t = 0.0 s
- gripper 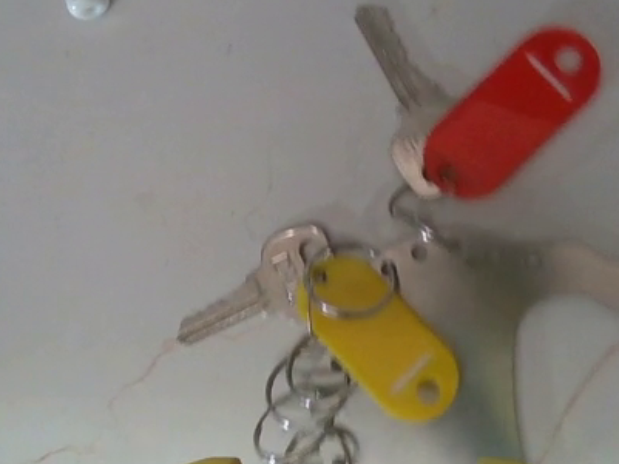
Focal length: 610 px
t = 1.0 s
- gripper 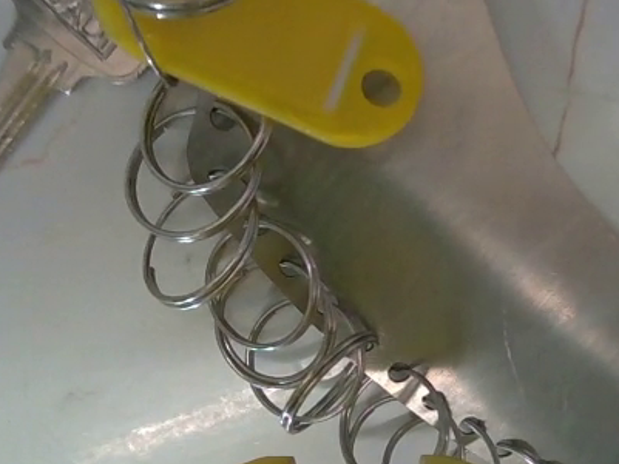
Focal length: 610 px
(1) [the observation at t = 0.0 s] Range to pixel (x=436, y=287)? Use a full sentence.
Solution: The image puts pixel (x=436, y=287) at a depth of 15.5 cm.
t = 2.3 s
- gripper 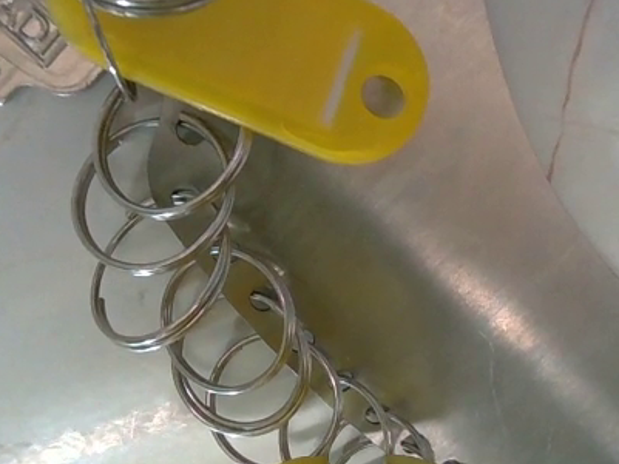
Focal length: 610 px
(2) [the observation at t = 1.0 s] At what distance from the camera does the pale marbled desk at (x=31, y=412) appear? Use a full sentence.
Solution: The distance from the camera to the pale marbled desk at (x=31, y=412) comes out to 11.9 cm.
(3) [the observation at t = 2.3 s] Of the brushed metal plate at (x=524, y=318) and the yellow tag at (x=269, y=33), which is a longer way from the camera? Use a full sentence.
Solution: Seen from the camera, of the brushed metal plate at (x=524, y=318) and the yellow tag at (x=269, y=33) the further one is the brushed metal plate.
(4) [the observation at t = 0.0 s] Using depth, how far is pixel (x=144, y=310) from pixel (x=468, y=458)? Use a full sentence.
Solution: The distance separating pixel (x=144, y=310) and pixel (x=468, y=458) is roughly 10.1 cm.
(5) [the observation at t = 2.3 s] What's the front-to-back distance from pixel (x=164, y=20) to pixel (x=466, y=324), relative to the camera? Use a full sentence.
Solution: Seen from the camera, pixel (x=466, y=324) lies further off than pixel (x=164, y=20) by about 3.0 cm.
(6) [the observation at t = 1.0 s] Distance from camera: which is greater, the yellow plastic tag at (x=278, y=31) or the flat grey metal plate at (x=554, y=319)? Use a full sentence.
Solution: Checking the yellow plastic tag at (x=278, y=31) against the flat grey metal plate at (x=554, y=319), the farther from the camera turns out to be the flat grey metal plate.
